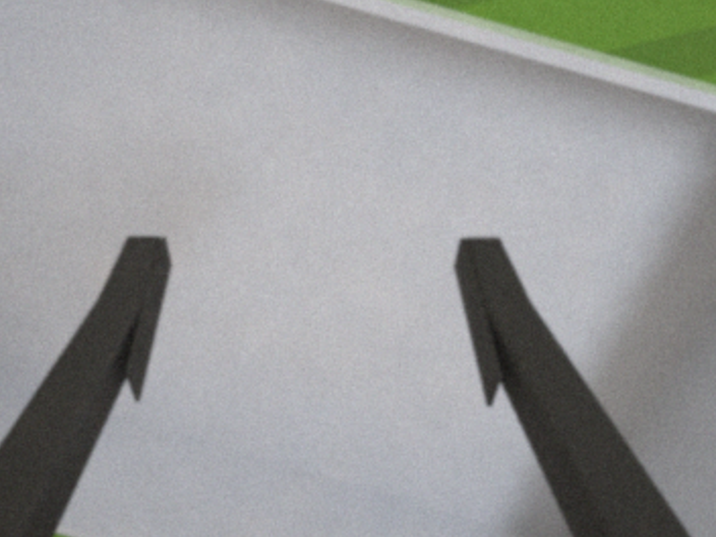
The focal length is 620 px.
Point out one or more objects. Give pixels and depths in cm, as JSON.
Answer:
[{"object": "bin", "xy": [291, 249], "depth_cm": 24.2}]

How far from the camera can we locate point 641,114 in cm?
21.7

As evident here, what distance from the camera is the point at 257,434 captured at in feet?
0.934

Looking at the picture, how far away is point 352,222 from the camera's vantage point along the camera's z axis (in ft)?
0.775

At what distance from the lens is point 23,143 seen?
221mm

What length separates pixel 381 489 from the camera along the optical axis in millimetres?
298
